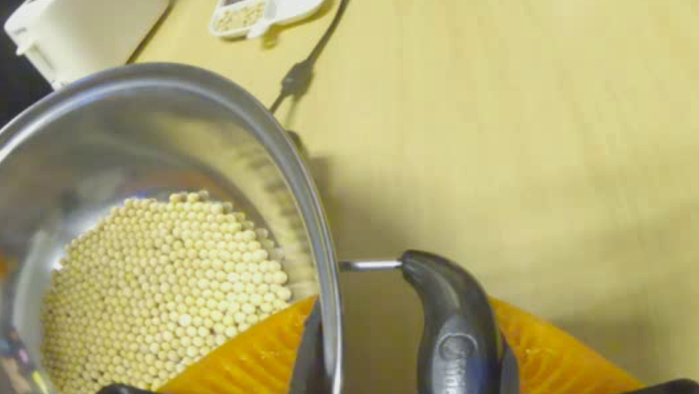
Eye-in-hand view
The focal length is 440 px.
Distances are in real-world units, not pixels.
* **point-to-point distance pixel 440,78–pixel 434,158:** 9.6 cm.
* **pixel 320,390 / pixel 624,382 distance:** 7.5 cm.
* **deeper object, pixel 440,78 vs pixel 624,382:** Pixel 440,78.
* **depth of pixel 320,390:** 10.2 cm.
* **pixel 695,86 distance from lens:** 27.3 cm.
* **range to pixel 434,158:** 32.5 cm.
